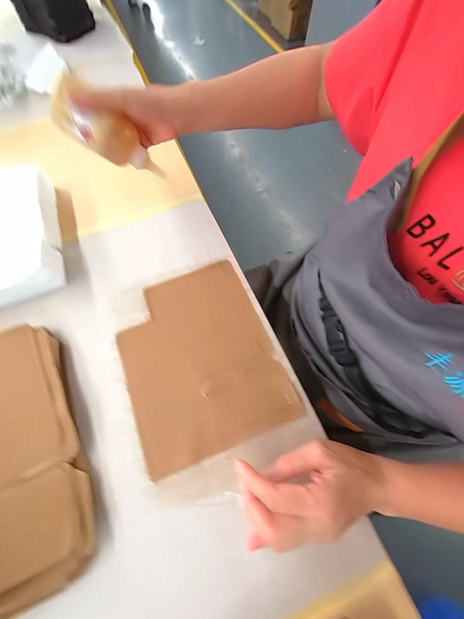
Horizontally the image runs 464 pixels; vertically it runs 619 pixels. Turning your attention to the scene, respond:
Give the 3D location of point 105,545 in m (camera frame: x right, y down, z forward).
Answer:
(-0.127, 0.236, 0.236)

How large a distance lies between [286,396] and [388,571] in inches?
7.05

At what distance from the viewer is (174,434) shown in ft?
0.901

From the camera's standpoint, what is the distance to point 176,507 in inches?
10.01

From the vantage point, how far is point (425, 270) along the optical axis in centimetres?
19.1

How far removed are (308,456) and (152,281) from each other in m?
0.300

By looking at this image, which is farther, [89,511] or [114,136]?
[114,136]

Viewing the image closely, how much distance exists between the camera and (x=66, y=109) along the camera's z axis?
277 mm

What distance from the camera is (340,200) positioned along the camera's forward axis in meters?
1.654

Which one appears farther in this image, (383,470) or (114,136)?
(114,136)

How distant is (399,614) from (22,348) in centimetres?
49.0

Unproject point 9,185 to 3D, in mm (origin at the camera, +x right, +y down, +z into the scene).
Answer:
(-382, -214, 407)

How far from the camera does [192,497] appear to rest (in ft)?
0.838

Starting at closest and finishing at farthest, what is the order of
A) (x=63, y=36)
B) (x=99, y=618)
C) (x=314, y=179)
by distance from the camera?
(x=99, y=618), (x=63, y=36), (x=314, y=179)

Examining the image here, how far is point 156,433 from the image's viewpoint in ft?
0.902

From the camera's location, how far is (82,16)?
691mm

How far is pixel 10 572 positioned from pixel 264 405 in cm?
26.5

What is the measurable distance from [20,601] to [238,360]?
0.283 meters

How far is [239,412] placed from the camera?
285 mm

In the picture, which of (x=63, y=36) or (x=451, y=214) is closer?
(x=451, y=214)

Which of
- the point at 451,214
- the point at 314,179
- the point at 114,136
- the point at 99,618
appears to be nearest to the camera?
the point at 451,214

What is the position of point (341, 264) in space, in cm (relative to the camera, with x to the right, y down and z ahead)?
(11.3, -4.6, 24.4)

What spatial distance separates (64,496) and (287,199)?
174.3 cm
